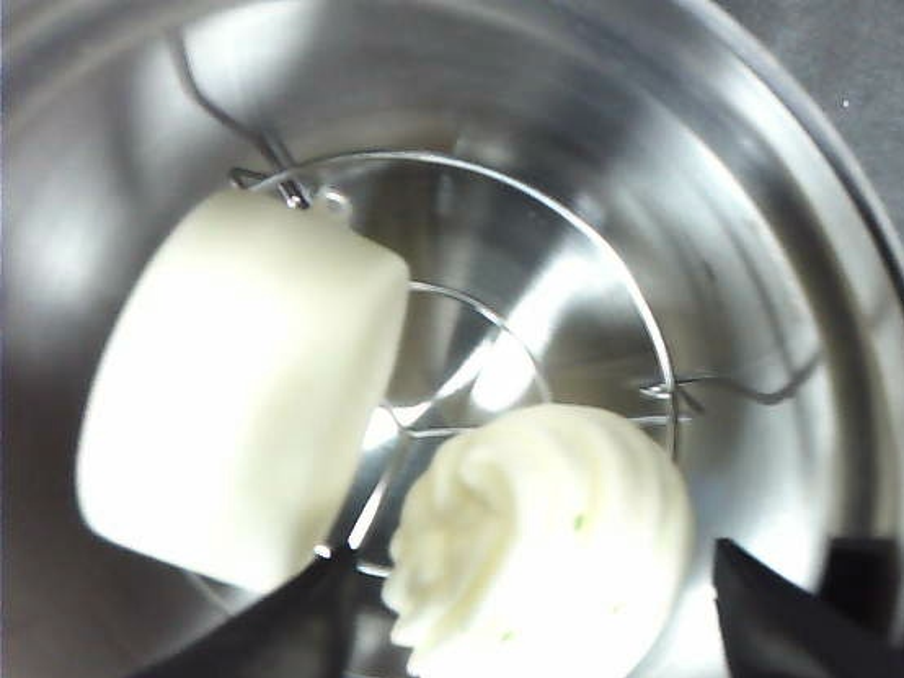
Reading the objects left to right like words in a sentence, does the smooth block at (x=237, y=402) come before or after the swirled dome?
before

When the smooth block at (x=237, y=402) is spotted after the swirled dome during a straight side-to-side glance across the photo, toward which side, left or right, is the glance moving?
left

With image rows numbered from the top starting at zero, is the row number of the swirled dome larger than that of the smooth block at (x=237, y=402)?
yes

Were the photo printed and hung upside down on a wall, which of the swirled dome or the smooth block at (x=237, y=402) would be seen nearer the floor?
the smooth block

